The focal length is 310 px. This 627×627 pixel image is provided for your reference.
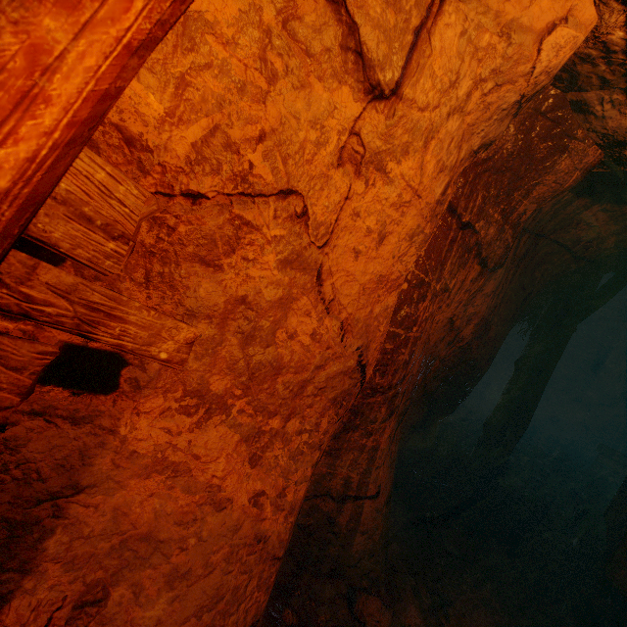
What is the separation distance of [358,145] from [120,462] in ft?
6.72

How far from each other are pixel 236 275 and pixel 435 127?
1.47 m

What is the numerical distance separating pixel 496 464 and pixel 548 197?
4859mm

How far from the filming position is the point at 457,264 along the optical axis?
272 centimetres

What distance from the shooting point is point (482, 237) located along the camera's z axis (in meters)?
2.79

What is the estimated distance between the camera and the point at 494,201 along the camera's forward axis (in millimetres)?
2680

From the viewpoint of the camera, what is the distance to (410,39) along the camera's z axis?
1.57 metres

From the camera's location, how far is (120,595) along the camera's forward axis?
1.58 meters

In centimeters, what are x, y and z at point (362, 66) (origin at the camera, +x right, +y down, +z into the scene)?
(24, -118, 149)

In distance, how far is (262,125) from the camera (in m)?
1.35

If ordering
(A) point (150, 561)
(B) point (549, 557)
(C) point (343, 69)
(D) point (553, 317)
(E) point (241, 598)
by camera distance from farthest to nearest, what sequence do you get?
(D) point (553, 317) → (B) point (549, 557) → (E) point (241, 598) → (A) point (150, 561) → (C) point (343, 69)

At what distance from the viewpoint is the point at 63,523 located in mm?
1476

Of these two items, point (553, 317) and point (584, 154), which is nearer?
point (584, 154)

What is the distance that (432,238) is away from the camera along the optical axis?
246 cm

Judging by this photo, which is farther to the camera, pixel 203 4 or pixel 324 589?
pixel 324 589

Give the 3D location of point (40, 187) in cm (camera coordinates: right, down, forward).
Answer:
(-46, -21, 52)

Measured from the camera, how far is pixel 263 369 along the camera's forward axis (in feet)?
6.23

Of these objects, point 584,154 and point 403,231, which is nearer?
point 403,231

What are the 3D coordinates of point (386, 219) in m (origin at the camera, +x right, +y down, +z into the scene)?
(0.47, -0.60, 2.01)

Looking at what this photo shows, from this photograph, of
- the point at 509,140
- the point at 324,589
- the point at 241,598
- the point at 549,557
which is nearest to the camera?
the point at 241,598

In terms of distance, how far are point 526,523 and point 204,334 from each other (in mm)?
5666

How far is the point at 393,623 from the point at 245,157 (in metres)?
3.67

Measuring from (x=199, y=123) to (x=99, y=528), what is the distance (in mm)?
1935
